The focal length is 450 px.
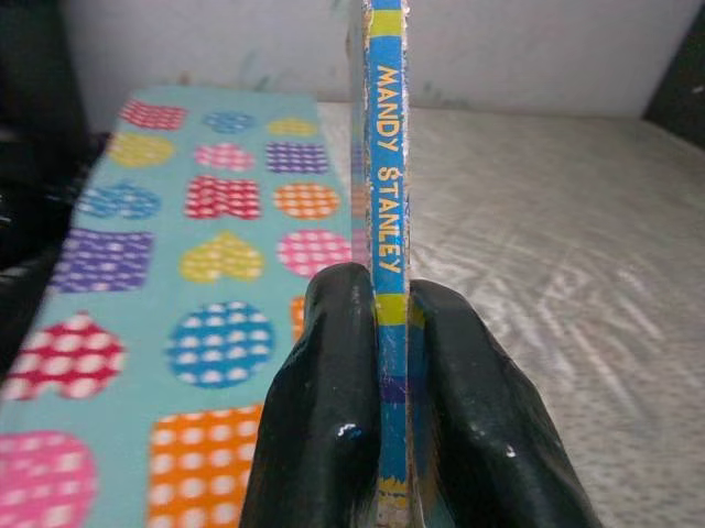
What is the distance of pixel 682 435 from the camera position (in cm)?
54.8

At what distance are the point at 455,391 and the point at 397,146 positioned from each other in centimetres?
4.8

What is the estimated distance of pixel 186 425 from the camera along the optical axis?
47.3 cm

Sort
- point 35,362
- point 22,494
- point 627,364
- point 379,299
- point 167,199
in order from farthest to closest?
point 167,199
point 627,364
point 35,362
point 22,494
point 379,299

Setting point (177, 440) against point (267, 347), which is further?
point (267, 347)

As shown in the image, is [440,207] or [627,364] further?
[440,207]

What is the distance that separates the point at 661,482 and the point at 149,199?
0.829 meters

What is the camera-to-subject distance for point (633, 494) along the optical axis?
0.478 m

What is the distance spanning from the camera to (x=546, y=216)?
945mm

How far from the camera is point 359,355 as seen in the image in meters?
0.066

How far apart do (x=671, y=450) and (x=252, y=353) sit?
51.1cm

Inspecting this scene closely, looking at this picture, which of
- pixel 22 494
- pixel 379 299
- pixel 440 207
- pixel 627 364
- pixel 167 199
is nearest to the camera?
pixel 379 299

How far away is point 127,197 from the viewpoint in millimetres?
771

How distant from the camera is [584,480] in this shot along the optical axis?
48.4 cm

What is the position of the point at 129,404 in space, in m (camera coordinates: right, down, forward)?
(-0.247, 0.152, 0.482)

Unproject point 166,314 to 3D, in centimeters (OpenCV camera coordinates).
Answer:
(-25.2, 6.7, 59.0)

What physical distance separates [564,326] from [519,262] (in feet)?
0.509

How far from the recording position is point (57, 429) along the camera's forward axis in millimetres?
451

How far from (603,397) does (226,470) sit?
467 millimetres

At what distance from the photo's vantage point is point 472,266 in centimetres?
76.9

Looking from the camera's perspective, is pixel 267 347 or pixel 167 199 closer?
pixel 267 347

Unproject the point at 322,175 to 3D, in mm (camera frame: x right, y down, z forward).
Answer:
(-75, -184, 943)

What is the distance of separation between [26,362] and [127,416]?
142mm
